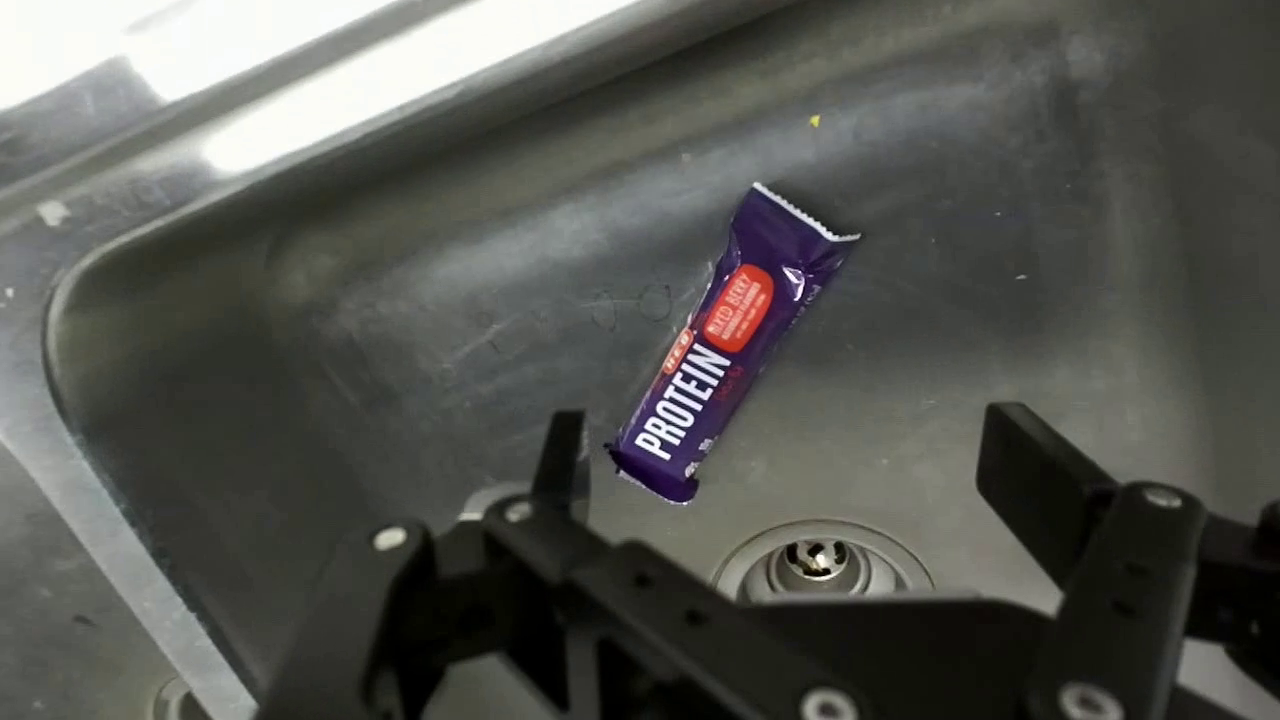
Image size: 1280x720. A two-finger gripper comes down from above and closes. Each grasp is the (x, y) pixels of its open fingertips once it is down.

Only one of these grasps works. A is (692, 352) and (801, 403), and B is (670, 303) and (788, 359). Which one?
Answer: B

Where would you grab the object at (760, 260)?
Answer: [[658, 317], [778, 382]]

